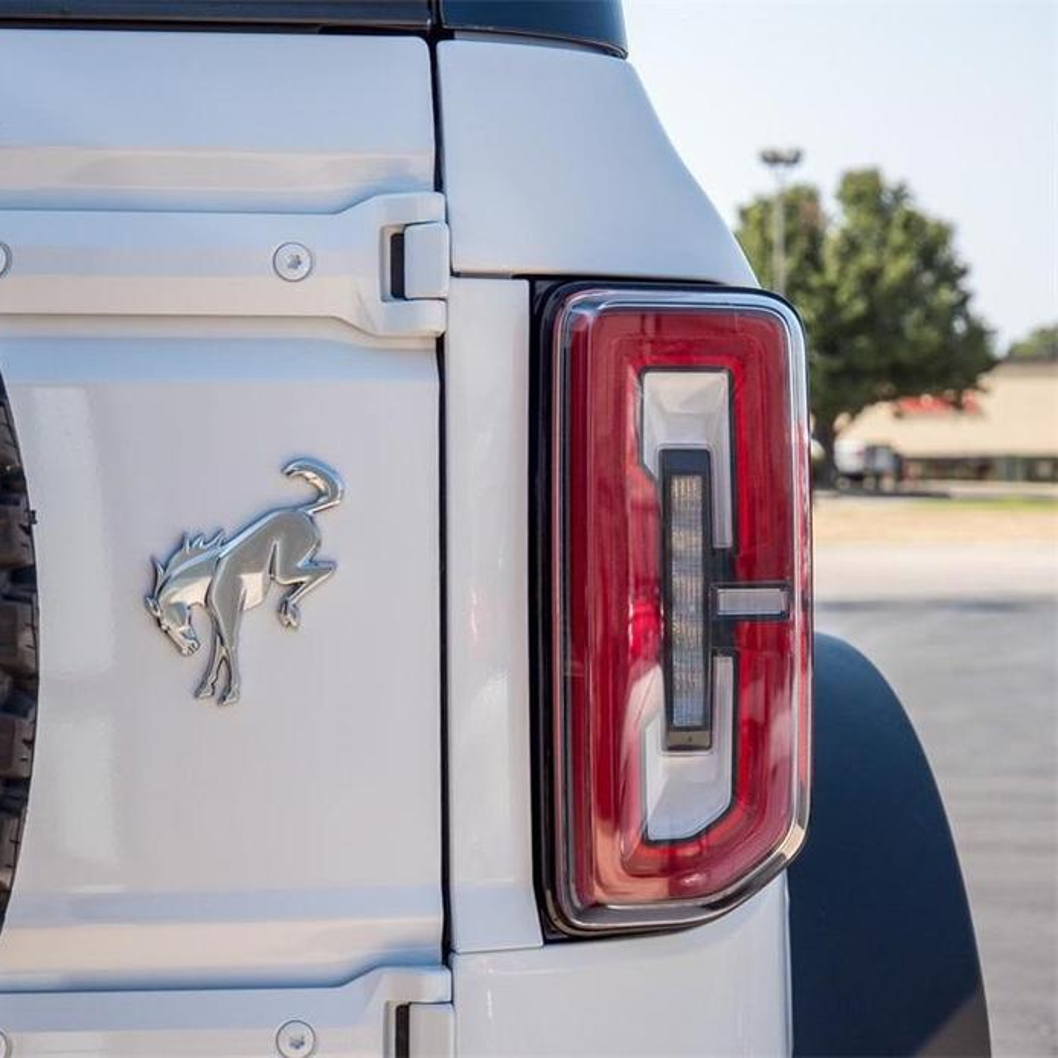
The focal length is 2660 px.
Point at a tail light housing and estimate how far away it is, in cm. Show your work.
Position in the image: (671, 602)
Edges: (666, 923), (680, 291)
Size in pixels = √((680 − 666)² + (923 − 291)²) = 632 px
Physical size ≈ 36.9 cm
Distance = focal length × physical size ÷ size in pixels = 2660 × 36.9 ÷ 632 = 155.3 cm
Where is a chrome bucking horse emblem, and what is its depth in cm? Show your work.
Position in the image: (243, 575)
Edges: (179, 648), (337, 474)
Size in pixels = √((337 − 179)² + (648 − 474)²) = 235 px
Physical size ≈ 13.6 cm
Distance = focal length × physical size ÷ size in pixels = 2660 × 13.6 ÷ 235 = 153.9 cm
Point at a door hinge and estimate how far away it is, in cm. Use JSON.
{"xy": [221, 261], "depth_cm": 154.1}
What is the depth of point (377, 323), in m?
1.550
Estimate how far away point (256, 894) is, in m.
1.553
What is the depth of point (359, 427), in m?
1.548
